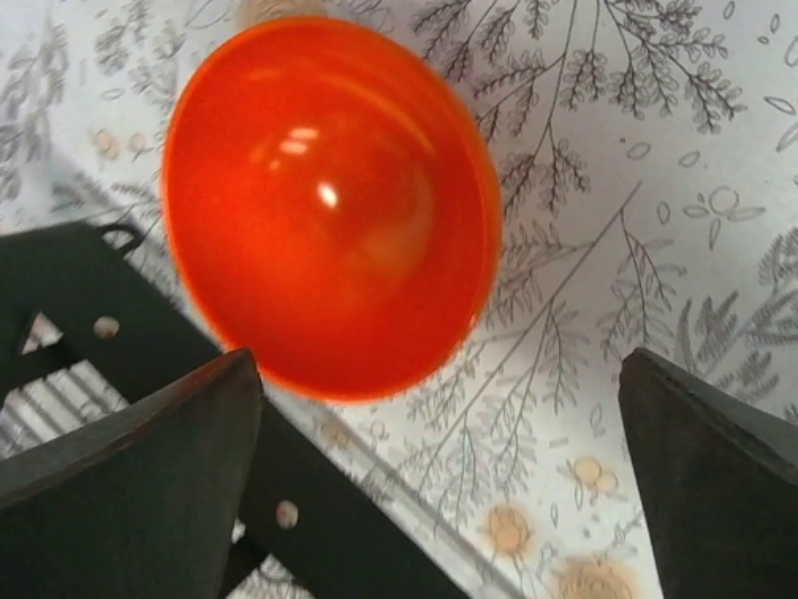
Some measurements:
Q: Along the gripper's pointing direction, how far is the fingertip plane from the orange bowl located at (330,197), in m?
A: 0.086m
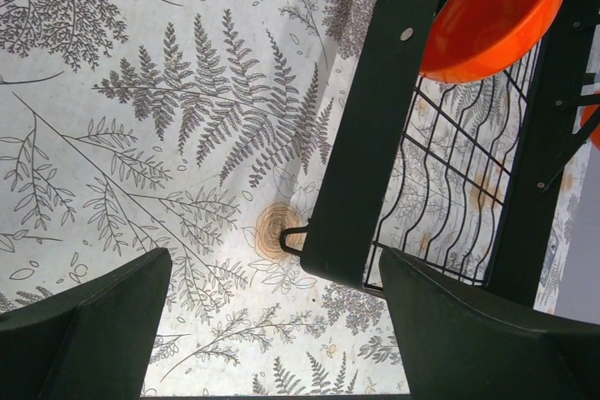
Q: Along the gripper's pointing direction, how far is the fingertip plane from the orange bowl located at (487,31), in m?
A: 0.149m
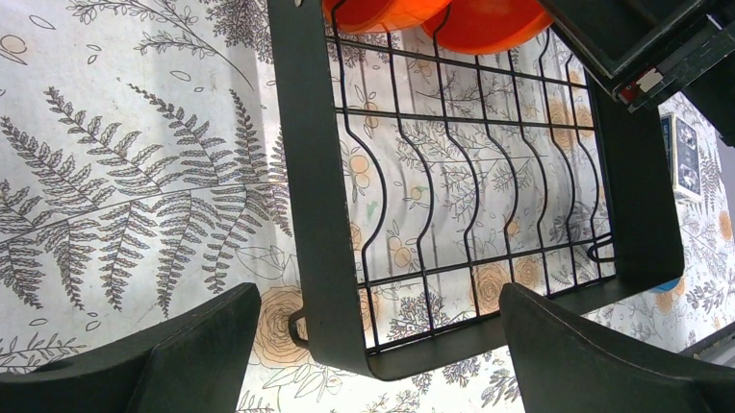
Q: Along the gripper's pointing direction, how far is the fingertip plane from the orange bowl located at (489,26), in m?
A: 0.156m
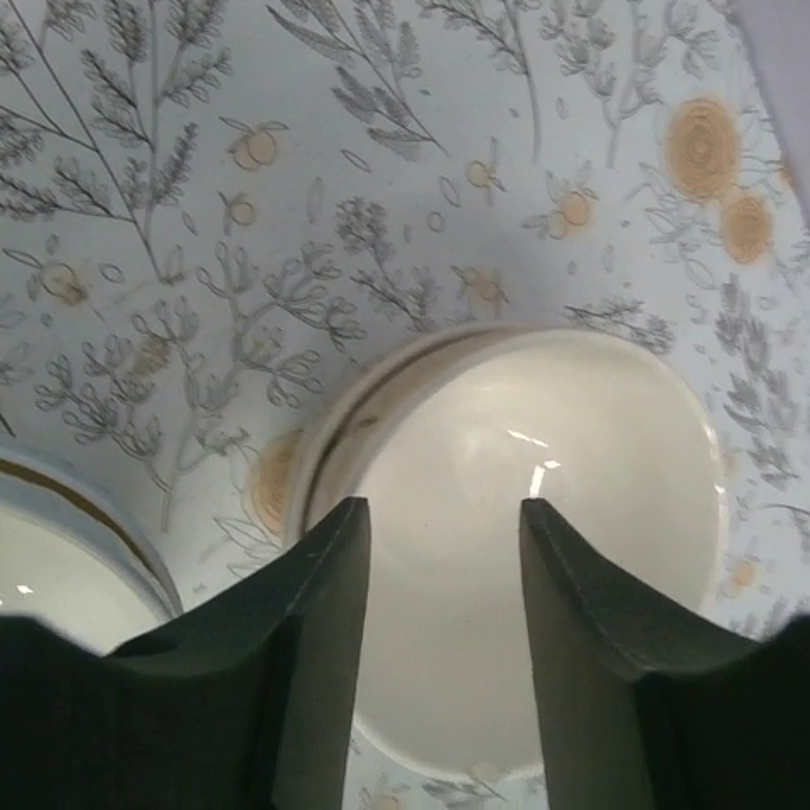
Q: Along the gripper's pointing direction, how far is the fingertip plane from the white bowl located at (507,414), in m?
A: 0.072m
